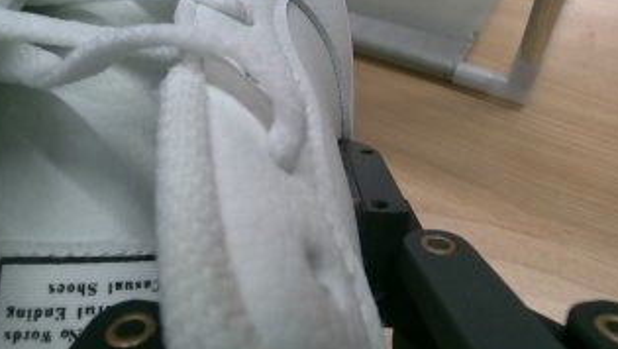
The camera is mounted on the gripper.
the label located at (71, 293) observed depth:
8.5 cm
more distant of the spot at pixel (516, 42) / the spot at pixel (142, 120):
The spot at pixel (516, 42)
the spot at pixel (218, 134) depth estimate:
7.0 cm
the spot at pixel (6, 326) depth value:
8.4 cm
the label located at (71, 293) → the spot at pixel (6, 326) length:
1.4 cm
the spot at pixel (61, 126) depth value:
9.1 cm
